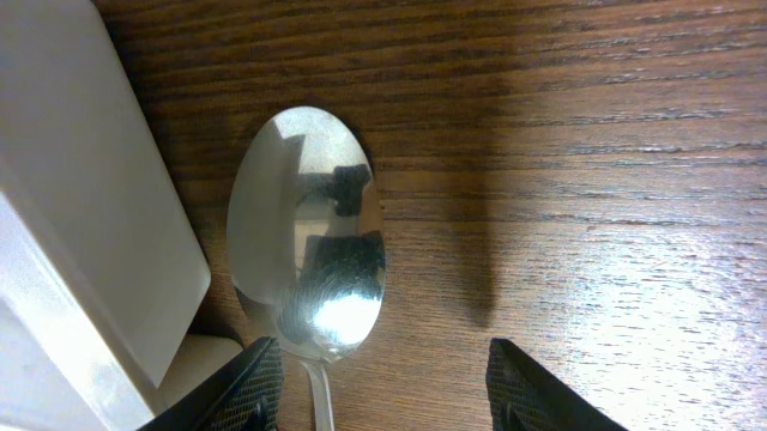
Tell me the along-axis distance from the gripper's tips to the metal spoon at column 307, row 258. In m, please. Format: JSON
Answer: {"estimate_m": 0.013}
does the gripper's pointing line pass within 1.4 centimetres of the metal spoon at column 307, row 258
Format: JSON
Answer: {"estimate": false}
